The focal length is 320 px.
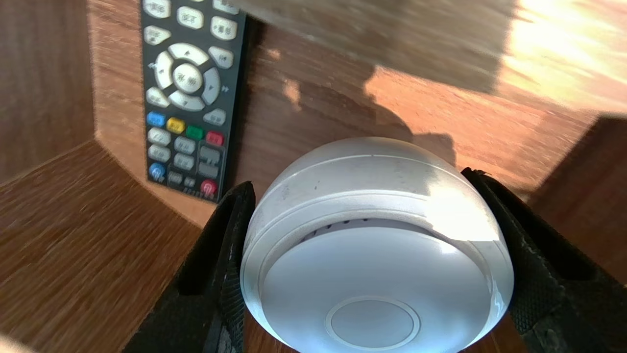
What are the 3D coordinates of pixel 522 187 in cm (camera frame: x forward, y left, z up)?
(17.0, -11.3, -0.5)

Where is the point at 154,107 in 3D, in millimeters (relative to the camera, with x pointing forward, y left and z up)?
(167, 85, 37)

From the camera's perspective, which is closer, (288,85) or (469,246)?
(469,246)

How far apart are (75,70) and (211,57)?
8.1 centimetres

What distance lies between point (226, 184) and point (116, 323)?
0.293ft

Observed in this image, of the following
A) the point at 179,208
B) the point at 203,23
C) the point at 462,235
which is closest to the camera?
the point at 462,235

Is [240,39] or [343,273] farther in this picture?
[240,39]

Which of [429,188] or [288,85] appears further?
[288,85]

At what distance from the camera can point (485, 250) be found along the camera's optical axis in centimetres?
7.3

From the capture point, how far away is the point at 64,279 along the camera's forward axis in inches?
6.04

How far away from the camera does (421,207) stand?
0.227 ft

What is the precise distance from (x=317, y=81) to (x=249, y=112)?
1.66 inches

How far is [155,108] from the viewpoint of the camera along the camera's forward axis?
167 millimetres

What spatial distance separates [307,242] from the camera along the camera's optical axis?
0.233 ft

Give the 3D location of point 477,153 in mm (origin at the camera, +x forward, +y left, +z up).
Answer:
(165, -86, 13)

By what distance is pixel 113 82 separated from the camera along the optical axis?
180 millimetres

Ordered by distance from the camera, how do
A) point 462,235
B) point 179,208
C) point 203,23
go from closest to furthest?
point 462,235 < point 203,23 < point 179,208

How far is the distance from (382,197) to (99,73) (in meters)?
0.19

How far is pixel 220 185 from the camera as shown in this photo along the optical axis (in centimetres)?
18.4

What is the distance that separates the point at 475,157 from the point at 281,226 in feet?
0.44

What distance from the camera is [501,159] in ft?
0.54

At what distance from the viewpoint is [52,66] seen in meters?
0.15

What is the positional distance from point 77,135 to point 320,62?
150 millimetres
